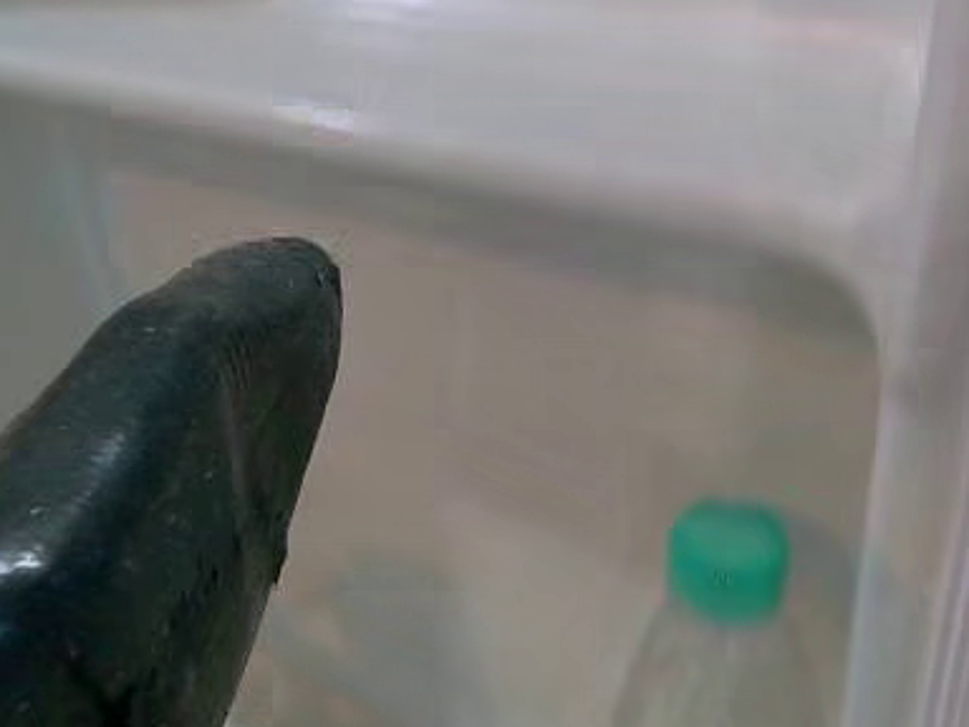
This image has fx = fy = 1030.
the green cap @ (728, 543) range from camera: 24.3 centimeters
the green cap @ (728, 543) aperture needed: 2.8 centimeters
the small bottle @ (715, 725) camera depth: 26.5 centimeters
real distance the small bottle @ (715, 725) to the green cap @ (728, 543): 5.8 centimeters
